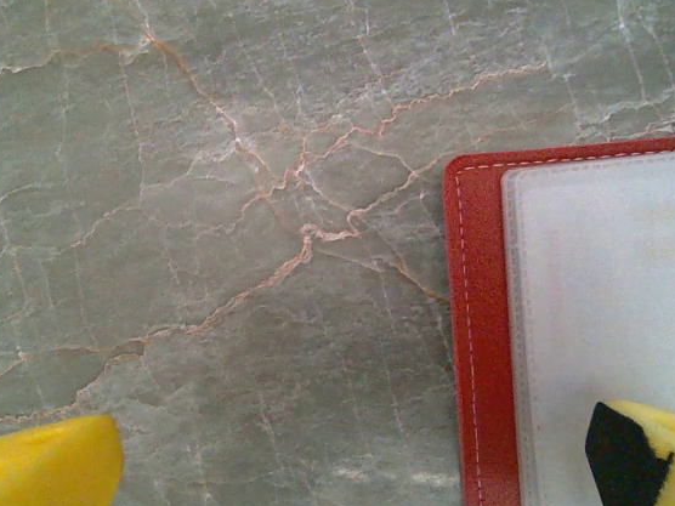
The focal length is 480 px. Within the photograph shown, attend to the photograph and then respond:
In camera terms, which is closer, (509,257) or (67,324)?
(509,257)

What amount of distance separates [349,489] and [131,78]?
121mm

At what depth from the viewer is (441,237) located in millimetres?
115

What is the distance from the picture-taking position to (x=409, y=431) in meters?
0.12

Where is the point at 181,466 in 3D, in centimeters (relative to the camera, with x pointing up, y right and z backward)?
(-5.8, -4.2, -13.0)

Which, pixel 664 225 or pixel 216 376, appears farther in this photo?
pixel 216 376

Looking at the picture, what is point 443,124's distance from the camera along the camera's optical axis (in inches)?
4.46

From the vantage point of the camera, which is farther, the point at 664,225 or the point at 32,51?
the point at 32,51

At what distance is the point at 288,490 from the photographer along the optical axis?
0.411 ft

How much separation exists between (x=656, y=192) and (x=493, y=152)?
3.6 cm

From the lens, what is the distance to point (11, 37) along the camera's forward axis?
0.13 meters

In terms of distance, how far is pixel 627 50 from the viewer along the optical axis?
0.11 m

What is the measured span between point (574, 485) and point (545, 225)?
0.209 feet

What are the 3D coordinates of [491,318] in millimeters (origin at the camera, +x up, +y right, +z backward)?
(-16, 36, -112)

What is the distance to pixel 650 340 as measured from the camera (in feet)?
0.34

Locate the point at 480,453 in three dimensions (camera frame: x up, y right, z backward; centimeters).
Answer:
(-4.9, 3.5, -11.5)

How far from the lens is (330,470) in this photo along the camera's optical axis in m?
0.12

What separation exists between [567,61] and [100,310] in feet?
0.44

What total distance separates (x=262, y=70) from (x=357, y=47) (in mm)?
24

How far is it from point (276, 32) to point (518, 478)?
125 millimetres

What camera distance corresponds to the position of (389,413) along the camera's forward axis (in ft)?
0.39
